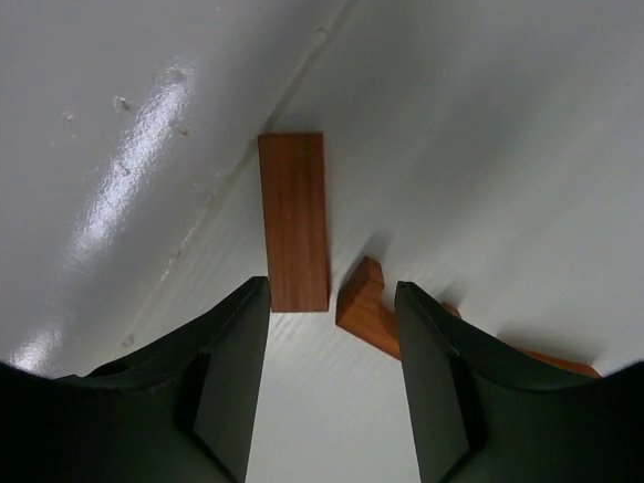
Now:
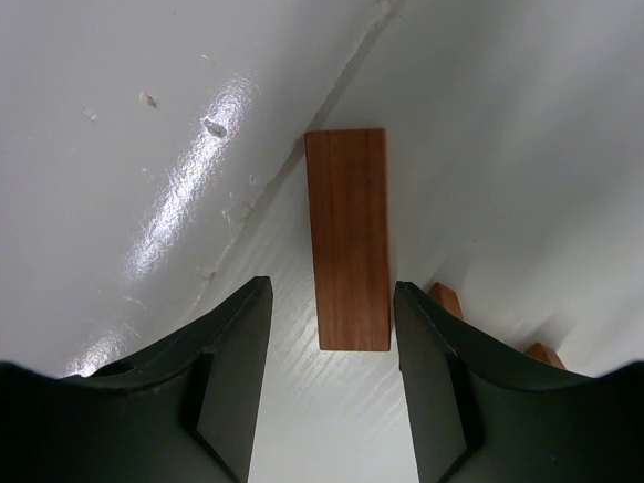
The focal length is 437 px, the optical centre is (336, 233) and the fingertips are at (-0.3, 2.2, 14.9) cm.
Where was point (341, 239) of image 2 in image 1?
[288, 221]
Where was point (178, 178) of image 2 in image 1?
[149, 171]
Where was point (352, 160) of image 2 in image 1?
[297, 158]
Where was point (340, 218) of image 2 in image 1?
[287, 204]
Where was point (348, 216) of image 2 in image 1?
[293, 203]
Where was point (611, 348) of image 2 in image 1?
[500, 305]
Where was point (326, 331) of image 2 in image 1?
[277, 296]
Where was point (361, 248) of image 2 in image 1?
[304, 228]
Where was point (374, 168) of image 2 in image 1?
[314, 164]
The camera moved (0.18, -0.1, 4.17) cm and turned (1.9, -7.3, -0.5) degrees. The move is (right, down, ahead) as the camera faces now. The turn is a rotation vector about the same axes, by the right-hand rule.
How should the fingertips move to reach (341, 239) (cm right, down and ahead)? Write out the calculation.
Match in image 1: (288, 221)
Lens distortion: small
Without the rotation = (288, 221) rotated by (-1.9, 7.3, 0.5) degrees = (344, 235)
Disparity in y = 235 − 239 = -4 px, too small to triangulate
Estimated depth ≈ 16.6 cm
Right of the camera = (x − centre x) × depth ÷ focal length = (341 − 336) × 16.6 ÷ 437 = 0.2 cm
Down from the camera = (y − centre y) × depth ÷ focal length = (239 − 233) × 16.6 ÷ 437 = 0.2 cm
From the fingertips = (right, down, depth) − fingertips = (0.2, 0.2, 16.6) − (-0.3, 2.2, 14.9) = (0.5, -2.0, 1.7) cm
Is that point where the fingertips would close? no
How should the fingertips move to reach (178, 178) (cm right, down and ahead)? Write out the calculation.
Match in image 1: (149, 171)
Lens distortion: small
Without the rotation = (149, 171) rotated by (-1.9, 7.3, 0.5) degrees = (213, 187)
Disparity in x = 213 − 178 = 35 px
Pixels from centre = 213 − 336 = -123 px
Depth = (focal length × move right − pixels from centre × move ahead) ÷ disparity = (437 × 0.18 − (-123) × 4.17) ÷ 35 = (78.66 − (-512.91)) ÷ 35 = 591.57 ÷ 35 = 16.9 cm
Right of the camera = (x − centre x) × depth ÷ focal length = (178 − 336) × 16.9 ÷ 437 = -6.1 cm
Down from the camera = (y − centre y) × depth ÷ focal length = (178 − 233) × 16.9 ÷ 437 = -2.1 cm
From the fingertips = (right, down, depth) − fingertips = (-6.1, -2.1, 16.9) − (-0.3, 2.2, 14.9) = (-5.8, -4.3, 2.0) cm
Is that point where the fingertips would close? no
